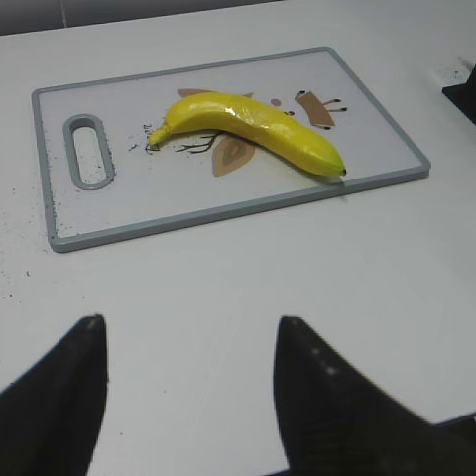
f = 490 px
Input: What's the remaining forward stroke to the board at (189,212) (centimetres)? No need to be exact. Tell me briefly.
Output: The approach-axis offset between the TCP and the board at (189,212) is 31cm.
